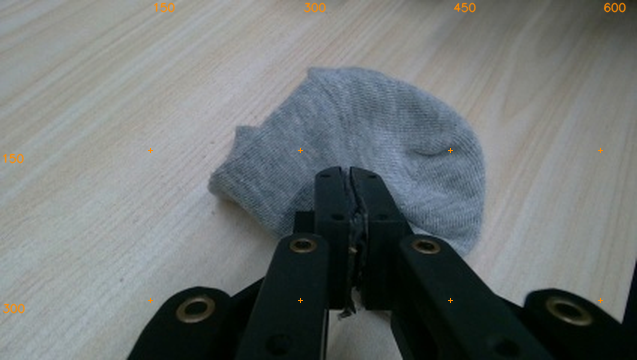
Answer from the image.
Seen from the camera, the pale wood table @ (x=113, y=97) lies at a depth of thirteen centimetres.
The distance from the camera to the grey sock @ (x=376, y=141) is eleven centimetres.
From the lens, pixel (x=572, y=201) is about thirteen centimetres away.
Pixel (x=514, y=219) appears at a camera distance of twelve centimetres.
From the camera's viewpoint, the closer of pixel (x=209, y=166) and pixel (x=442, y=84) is pixel (x=209, y=166).
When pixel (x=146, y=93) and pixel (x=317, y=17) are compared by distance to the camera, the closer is pixel (x=146, y=93).
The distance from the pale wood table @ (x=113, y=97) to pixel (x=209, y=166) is five centimetres.
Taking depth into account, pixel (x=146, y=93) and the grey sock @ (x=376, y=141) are nine centimetres apart.
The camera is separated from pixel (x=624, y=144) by fourteen centimetres.
